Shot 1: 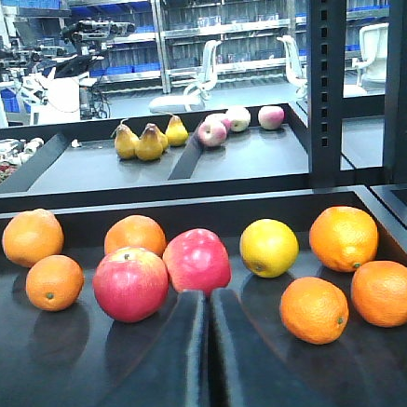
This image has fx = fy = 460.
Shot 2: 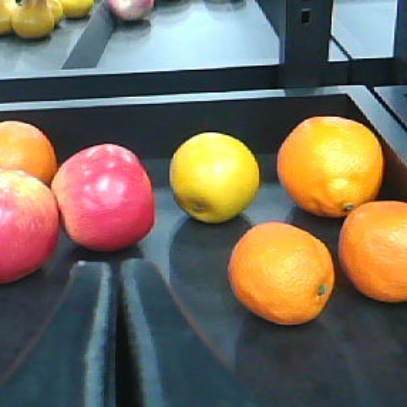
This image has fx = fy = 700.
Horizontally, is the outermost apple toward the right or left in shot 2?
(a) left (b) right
a
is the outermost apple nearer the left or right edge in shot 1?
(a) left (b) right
a
